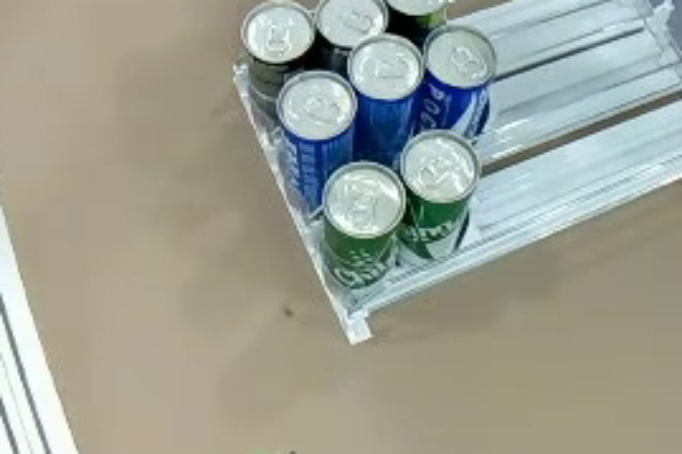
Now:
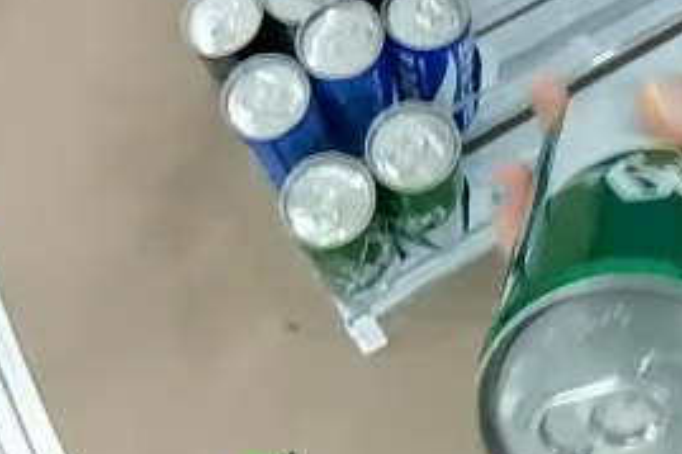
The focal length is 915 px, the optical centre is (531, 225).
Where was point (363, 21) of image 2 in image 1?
[408, 56]
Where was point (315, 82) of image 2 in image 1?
[361, 99]
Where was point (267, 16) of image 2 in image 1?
[319, 36]
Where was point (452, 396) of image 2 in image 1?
[435, 393]
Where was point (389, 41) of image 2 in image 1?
[427, 76]
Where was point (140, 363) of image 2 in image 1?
[142, 328]
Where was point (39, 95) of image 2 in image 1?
[69, 70]
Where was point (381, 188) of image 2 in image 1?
[410, 197]
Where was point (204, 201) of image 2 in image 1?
[218, 191]
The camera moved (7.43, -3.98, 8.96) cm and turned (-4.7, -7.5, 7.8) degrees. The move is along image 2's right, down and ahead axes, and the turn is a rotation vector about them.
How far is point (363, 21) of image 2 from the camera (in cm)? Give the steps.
Match in image 1: (408, 56)
Lens distortion: small
With the camera's turn undone = (408, 56) rotated by (4.7, 7.5, -7.8) degrees = (500, -10)
Disparity in x = 500 - 363 = 137 px
Pixels from centre = 500 - 531 = -31 px
Depth = (focal length * move right - pixels from centre * move ahead) / disparity = (915 * 7.43 - (-31) * 8.96) / 137 = (6798.45 - (-277.76)) / 137 = 7076.21 / 137 = 51.7 cm
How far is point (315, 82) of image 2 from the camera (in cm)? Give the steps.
Match in image 1: (361, 99)
Lens distortion: small
With the camera's turn undone = (361, 99) rotated by (4.7, 7.5, -7.8) degrees = (460, 41)
Disparity in x = 460 - 315 = 145 px
Pixels from centre = 460 - 531 = -71 px
Depth = (focal length * move right - pixels from centre * move ahead) / disparity = (915 * 7.43 - (-71) * 8.96) / 145 = (6798.45 - (-636.16)) / 145 = 7434.61 / 145 = 51.3 cm
